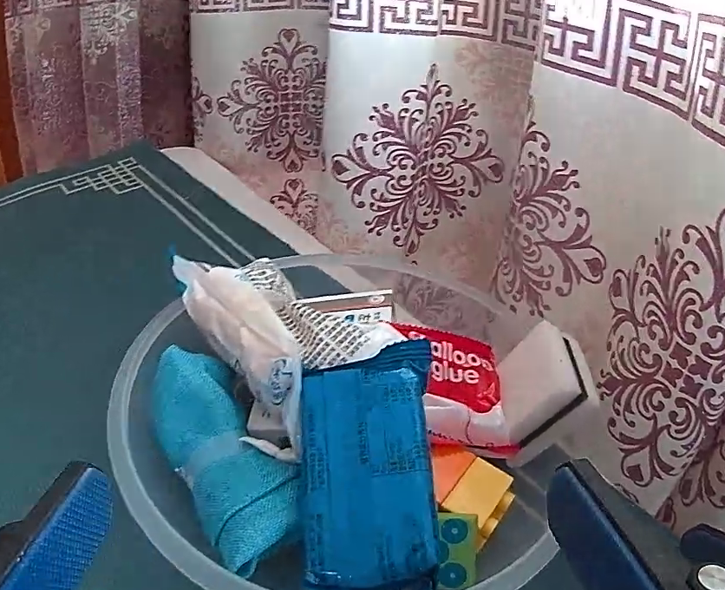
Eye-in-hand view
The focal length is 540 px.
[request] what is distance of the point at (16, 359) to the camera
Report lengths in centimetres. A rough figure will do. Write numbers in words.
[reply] Twenty-seven centimetres
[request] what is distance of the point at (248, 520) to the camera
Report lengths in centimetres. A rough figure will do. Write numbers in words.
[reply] Eighteen centimetres
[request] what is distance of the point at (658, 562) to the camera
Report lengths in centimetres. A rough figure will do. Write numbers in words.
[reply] Seven centimetres
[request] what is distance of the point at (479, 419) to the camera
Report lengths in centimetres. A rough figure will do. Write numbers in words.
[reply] Twenty-three centimetres
